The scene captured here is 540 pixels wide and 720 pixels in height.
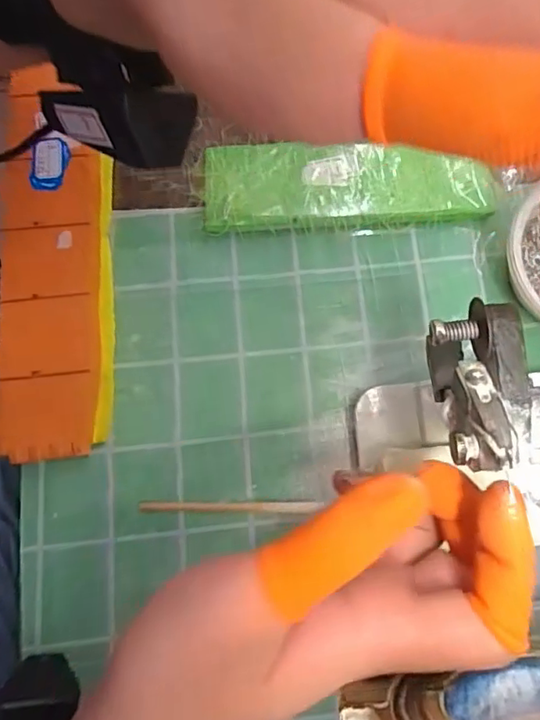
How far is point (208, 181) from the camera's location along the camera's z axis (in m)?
0.337

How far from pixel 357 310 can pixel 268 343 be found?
0.190 ft

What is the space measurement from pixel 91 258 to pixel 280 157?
0.425 feet

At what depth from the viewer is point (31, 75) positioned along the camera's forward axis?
0.324m

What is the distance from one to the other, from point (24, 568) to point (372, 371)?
21.8 centimetres

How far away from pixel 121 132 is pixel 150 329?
0.494ft

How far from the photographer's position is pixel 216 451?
32.9 centimetres

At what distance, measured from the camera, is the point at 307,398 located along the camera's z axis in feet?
1.075

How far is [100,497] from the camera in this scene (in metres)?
0.332

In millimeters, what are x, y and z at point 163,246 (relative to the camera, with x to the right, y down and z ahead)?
(-67, -74, 349)

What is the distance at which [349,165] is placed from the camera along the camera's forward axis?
331 mm

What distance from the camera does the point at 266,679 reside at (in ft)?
0.576

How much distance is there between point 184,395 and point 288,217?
0.407 ft

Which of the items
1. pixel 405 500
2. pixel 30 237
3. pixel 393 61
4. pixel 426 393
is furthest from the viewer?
pixel 30 237

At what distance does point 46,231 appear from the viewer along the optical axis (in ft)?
1.070

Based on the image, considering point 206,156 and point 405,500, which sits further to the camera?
point 206,156

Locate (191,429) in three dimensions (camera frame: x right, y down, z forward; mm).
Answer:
(-44, 37, 331)

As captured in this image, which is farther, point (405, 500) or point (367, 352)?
point (367, 352)

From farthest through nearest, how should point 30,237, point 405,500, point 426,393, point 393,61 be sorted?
point 30,237 → point 426,393 → point 405,500 → point 393,61

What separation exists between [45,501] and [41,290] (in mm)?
117

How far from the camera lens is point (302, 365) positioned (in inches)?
13.04

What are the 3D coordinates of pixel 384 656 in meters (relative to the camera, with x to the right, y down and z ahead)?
(0.036, 0.089, 0.180)

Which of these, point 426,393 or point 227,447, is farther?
point 227,447
